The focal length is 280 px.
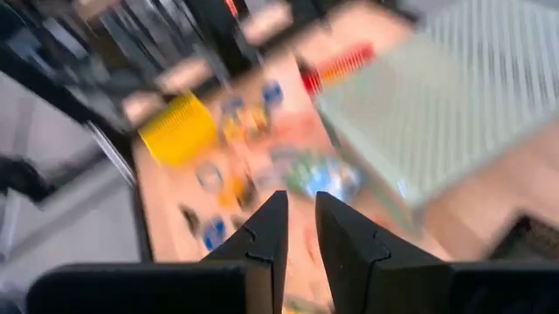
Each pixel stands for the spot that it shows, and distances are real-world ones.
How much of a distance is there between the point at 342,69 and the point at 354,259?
0.54 m

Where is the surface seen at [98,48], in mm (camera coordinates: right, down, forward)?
(-1244, -740, 1944)

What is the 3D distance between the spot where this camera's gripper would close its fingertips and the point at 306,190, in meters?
0.37

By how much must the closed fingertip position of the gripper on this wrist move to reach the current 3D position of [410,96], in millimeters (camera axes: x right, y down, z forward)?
(162, -96, 261)

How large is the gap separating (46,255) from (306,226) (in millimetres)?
2123

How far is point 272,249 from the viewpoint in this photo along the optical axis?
63 millimetres

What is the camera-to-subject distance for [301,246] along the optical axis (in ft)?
1.49

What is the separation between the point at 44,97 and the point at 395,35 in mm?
752

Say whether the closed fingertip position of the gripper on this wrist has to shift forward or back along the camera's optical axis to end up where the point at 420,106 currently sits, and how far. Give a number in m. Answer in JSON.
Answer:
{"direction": "forward", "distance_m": 0.247}

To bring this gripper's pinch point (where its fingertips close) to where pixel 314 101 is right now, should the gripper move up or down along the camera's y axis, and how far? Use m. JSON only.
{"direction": "up", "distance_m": 0.099}

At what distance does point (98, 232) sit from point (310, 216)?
179.4 cm

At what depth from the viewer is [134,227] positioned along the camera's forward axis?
0.60 meters

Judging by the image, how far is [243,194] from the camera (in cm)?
54.2

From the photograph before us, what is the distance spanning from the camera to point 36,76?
0.55 m

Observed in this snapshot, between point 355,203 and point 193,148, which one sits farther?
point 193,148

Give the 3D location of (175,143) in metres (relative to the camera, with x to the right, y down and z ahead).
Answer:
(-0.245, -0.028, 0.674)

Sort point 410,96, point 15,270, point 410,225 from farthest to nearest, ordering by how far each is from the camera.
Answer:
point 15,270, point 410,225, point 410,96

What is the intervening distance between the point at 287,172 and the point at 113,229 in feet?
5.36

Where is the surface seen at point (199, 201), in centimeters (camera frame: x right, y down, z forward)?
(-16.0, 9.3, 57.5)

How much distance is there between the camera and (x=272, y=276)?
62mm

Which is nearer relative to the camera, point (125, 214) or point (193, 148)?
point (193, 148)

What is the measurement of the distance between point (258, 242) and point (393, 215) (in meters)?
0.41

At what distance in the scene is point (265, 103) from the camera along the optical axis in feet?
2.16

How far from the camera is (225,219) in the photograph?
20.88 inches

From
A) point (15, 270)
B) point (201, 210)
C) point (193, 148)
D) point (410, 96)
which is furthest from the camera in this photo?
point (15, 270)

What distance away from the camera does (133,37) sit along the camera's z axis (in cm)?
190.9

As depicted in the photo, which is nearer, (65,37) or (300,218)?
(300,218)
